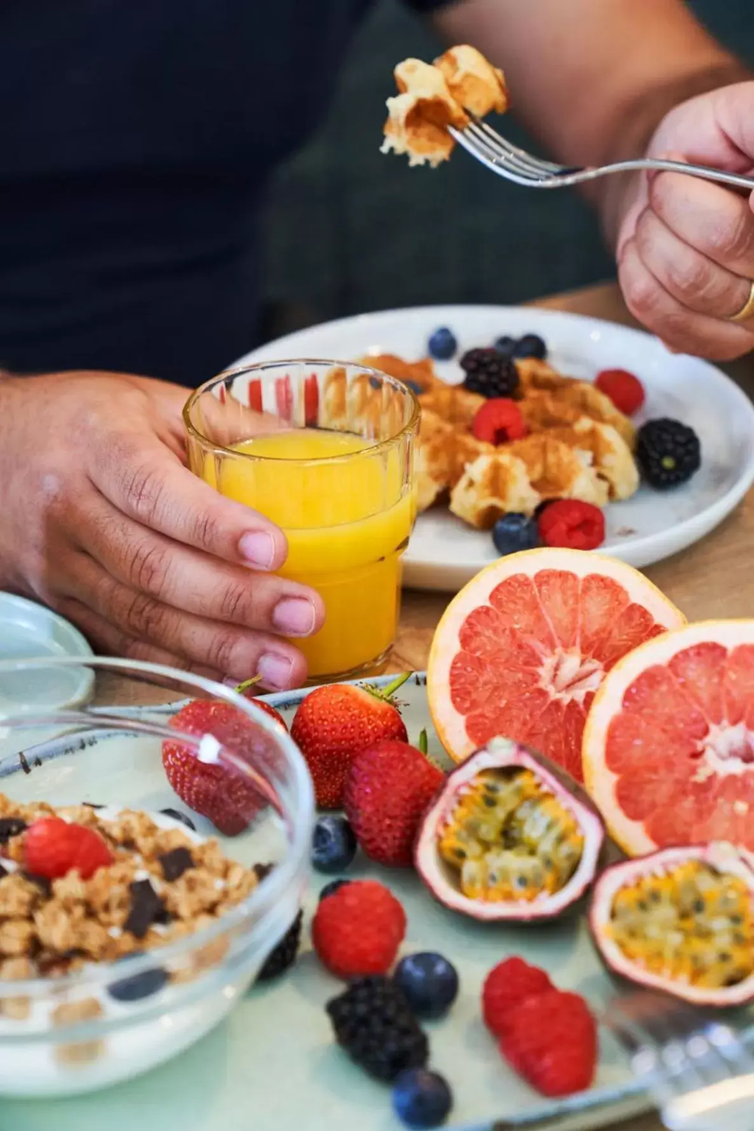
(1) gripper aperture needed for the passion fruit half located at (507, 838), in cm? Reply in plain English.
Solution: To grasp the passion fruit half located at (507, 838), the gripper must open about 4.9 centimetres.
(2) The strawberry located at (343, 732), the glass of orange juice: bigger? Reply in plain English.
Solution: Taking the strawberry located at (343, 732) and the glass of orange juice at their real sizes, the bigger is the glass of orange juice.
(3) Order the glass of orange juice and the passion fruit half located at (507, 838) by distance to the camera: which is closest? Reply in plain English.
Solution: Of the passion fruit half located at (507, 838) and the glass of orange juice, the one nearer the lens is the passion fruit half.
